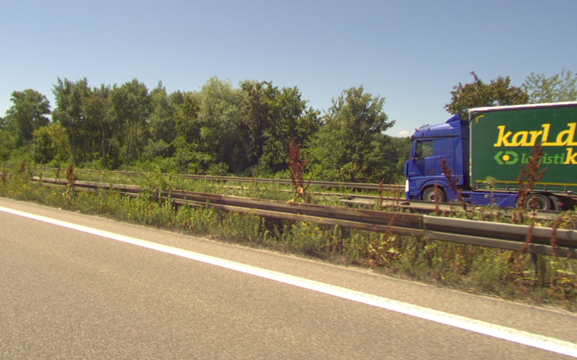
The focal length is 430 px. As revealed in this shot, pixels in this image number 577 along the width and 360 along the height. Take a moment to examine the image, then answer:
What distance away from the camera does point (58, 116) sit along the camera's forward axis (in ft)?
197

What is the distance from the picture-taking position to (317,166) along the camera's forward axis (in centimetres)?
3546

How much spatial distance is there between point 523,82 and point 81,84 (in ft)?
185

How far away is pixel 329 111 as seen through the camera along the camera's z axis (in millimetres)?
40264

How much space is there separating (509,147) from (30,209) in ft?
55.1

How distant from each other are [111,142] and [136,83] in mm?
8556

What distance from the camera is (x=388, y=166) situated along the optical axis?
109 feet

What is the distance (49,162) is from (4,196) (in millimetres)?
61702

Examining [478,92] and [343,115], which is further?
[343,115]

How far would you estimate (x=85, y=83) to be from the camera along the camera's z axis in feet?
199

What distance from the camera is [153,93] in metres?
61.4

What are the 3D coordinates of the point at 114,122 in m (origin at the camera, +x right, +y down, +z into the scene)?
(-22.54, -7.27, 53.70)

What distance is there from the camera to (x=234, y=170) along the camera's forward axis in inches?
1675

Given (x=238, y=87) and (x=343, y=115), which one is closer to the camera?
(x=343, y=115)

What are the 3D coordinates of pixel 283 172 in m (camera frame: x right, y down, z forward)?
(-0.53, -0.67, 39.92)

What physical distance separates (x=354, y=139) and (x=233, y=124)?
13282mm

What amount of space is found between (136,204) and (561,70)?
28503 millimetres

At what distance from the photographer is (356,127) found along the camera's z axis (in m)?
33.0

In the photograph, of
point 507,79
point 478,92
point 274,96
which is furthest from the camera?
point 274,96

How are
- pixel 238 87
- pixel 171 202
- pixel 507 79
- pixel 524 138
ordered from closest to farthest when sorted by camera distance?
pixel 171 202 < pixel 524 138 < pixel 507 79 < pixel 238 87

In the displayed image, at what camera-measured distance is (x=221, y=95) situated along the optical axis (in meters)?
41.5

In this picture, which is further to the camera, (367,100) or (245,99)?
(245,99)

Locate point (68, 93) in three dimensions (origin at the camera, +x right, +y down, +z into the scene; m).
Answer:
(-33.40, -12.74, 62.26)
